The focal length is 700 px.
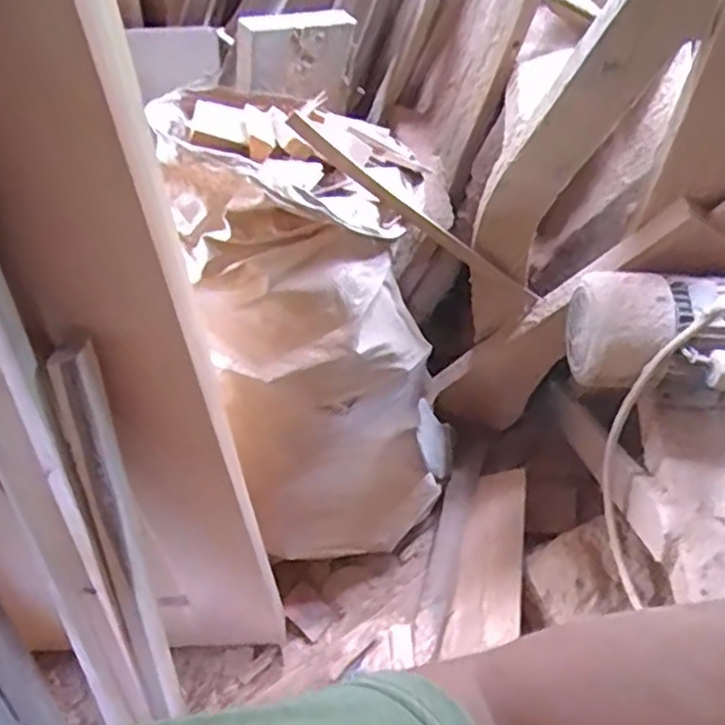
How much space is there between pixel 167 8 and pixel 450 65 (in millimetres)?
695

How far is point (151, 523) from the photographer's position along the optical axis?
102.5cm

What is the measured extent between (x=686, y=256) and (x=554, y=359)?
0.972ft

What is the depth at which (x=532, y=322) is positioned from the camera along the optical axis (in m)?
1.20

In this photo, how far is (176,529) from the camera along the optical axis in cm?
103.8

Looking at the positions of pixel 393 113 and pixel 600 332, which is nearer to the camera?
pixel 600 332

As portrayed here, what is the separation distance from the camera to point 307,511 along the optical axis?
1.16 m

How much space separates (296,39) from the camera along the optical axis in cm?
117.0

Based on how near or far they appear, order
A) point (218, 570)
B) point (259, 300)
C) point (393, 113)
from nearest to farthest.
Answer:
1. point (259, 300)
2. point (218, 570)
3. point (393, 113)

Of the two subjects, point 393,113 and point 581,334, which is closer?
point 581,334

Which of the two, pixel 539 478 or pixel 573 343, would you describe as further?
pixel 539 478

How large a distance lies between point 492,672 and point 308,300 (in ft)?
2.54

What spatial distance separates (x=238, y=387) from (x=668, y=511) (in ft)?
2.15

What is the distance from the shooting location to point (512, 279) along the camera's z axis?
117.3cm

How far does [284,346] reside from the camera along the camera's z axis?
1042mm

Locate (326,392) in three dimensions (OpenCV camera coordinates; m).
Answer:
(-0.055, 0.045, 1.055)

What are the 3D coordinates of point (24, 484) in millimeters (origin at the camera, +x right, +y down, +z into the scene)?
(-335, 121, 691)

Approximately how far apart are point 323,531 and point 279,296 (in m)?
0.43

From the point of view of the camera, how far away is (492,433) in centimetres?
139.6

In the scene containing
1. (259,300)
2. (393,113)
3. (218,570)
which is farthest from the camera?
(393,113)

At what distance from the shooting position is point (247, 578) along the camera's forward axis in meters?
1.12

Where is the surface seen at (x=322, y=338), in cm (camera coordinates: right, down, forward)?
(-5.8, -3.5, 101.6)

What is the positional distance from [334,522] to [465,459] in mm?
343
